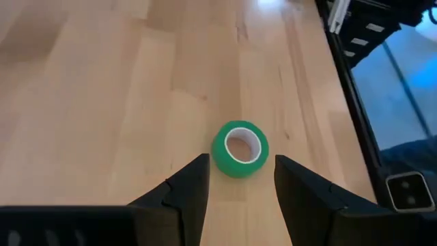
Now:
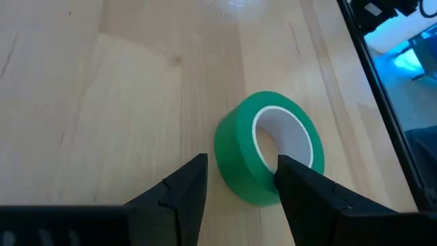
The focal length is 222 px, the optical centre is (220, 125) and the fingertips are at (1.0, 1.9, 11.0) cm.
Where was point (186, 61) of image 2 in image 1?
[209, 98]
